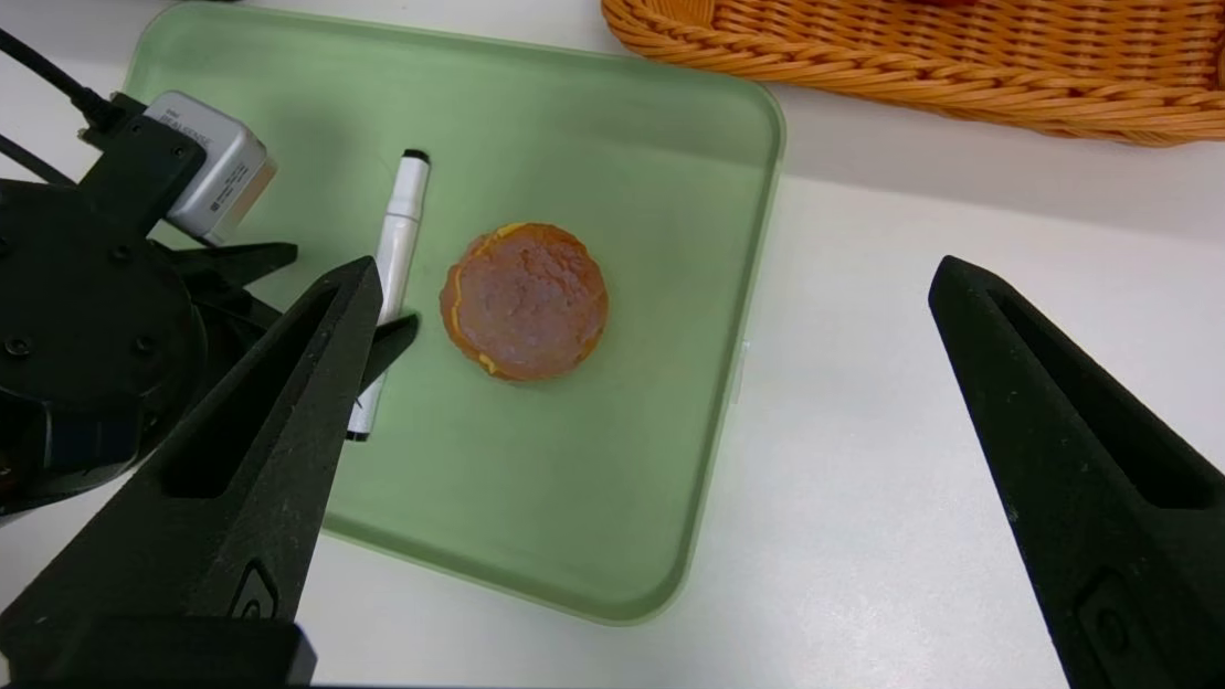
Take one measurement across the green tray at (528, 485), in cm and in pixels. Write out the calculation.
True span ≈ 27.4 cm
Opposite edges: (364, 542), (471, 39)
Apparent span = √((471 - 364)² + (542 - 39)²) = 514 px
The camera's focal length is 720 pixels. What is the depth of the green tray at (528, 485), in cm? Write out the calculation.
Distance = focal length × true span / apparent span = 720 × 27.4 / 514 = 38.4 cm
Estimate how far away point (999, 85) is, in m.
0.256
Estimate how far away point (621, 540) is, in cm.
33.8
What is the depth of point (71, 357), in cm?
19.7
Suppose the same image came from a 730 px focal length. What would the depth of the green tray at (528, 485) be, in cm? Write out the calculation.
Distance = focal length × true span / apparent span = 730 × 27.4 / 514 = 38.9 cm
